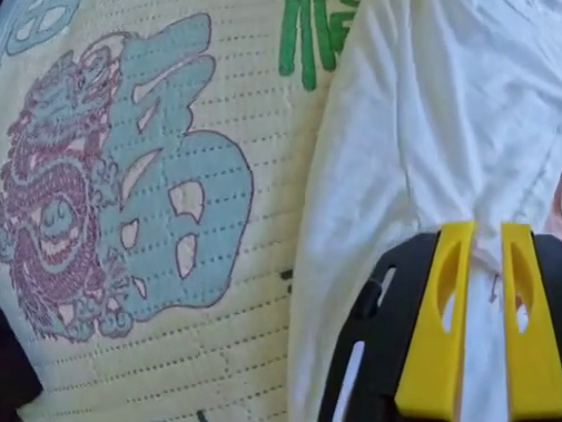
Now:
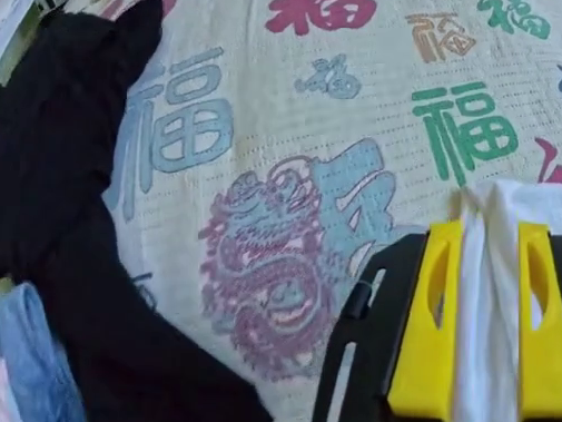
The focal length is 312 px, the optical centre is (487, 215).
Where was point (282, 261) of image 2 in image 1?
[60, 167]
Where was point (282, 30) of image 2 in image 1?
out of view
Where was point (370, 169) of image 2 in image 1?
[188, 51]
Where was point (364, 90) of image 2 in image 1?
out of view
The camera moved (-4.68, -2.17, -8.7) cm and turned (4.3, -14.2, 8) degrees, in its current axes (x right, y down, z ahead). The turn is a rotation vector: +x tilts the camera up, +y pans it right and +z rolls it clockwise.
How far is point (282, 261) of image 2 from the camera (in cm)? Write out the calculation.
Same point in image 1: (60, 167)
Lens distortion: too large to triangulate
Depth ≈ 19.4 cm
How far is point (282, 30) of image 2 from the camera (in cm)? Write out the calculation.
Same point in image 1: out of view, so can't triangulate
Depth ≈ 24.4 cm
